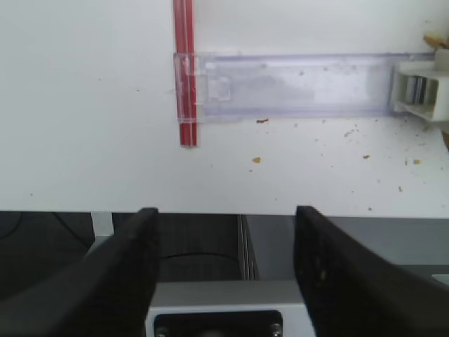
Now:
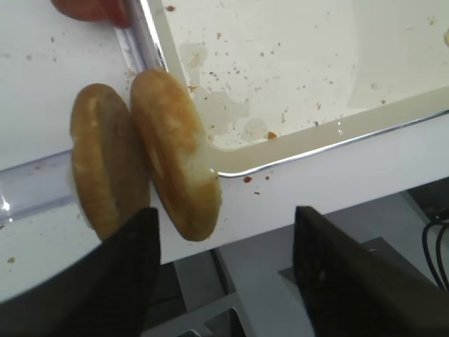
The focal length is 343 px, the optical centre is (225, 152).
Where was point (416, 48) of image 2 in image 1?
out of view
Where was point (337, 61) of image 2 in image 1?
out of view
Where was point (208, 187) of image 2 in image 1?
out of view
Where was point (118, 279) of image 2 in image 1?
on the gripper
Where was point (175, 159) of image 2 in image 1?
out of view
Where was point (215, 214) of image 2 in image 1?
out of view
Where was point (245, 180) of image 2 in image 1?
out of view
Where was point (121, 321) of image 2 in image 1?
on the gripper
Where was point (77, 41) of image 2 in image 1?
out of view
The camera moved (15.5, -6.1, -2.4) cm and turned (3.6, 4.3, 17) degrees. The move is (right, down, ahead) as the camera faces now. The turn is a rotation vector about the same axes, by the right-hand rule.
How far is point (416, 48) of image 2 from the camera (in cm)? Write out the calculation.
Same point in image 1: out of view, so can't triangulate
Depth ≈ 23.7 cm
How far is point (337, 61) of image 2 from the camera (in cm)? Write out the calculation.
Same point in image 1: out of view, so can't triangulate
Depth ≈ 23.2 cm
